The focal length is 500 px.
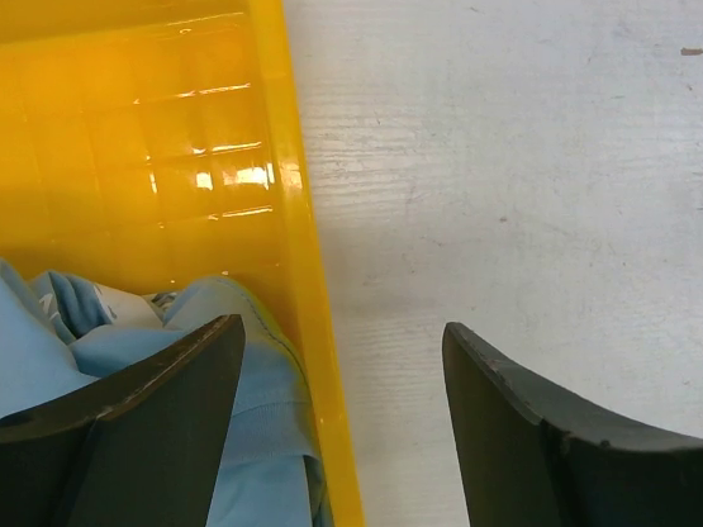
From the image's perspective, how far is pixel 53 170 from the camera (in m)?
0.23

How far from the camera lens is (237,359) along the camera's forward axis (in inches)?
5.73

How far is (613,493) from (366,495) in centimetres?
23.0

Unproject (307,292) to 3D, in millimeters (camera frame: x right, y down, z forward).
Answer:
(-16, 11, 183)

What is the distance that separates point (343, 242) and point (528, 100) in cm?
11.3

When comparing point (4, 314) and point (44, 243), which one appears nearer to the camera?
point (4, 314)

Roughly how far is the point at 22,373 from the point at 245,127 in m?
0.14

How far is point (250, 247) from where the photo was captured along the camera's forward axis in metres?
0.24

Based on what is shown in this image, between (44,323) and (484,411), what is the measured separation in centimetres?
14.9

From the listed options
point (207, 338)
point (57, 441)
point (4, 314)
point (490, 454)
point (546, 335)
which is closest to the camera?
point (57, 441)

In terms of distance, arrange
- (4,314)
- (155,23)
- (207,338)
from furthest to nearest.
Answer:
1. (155,23)
2. (4,314)
3. (207,338)

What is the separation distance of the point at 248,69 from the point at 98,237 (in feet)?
0.35

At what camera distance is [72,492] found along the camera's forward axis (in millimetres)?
64

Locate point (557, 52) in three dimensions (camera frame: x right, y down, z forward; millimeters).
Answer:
(100, -102, 240)

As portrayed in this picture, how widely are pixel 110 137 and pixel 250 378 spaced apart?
0.434ft

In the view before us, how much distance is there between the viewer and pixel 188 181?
0.771ft

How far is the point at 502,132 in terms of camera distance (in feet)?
0.79

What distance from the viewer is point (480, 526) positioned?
10.0cm

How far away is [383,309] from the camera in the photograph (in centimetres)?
24.7

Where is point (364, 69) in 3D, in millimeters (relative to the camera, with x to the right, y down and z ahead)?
(6, -91, 236)

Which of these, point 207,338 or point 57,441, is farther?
point 207,338

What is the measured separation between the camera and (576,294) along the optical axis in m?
0.25

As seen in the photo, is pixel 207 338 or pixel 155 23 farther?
pixel 155 23
